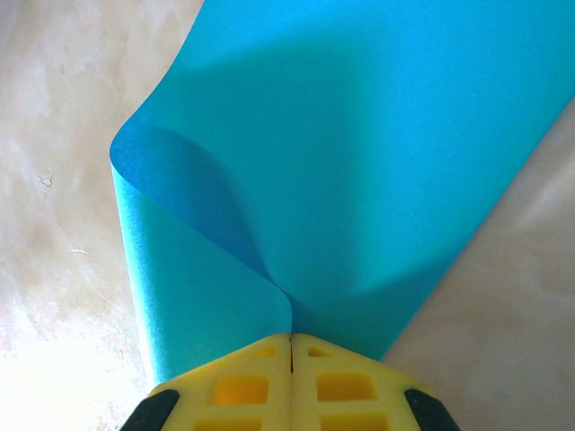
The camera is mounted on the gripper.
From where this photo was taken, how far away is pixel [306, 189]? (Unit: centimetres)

The camera is 9.1 centimetres from pixel [306, 189].

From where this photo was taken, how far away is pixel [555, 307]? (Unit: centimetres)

The camera is 7.3 centimetres from pixel [555, 307].

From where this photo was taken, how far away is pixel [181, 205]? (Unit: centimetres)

The camera is 10.4 centimetres from pixel [181, 205].

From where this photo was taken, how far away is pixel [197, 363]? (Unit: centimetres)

The camera is 10.3 centimetres from pixel [197, 363].

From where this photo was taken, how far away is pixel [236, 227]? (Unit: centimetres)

The camera is 9.8 centimetres from pixel [236, 227].

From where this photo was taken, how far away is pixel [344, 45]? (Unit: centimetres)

The camera is 8.7 centimetres from pixel [344, 45].

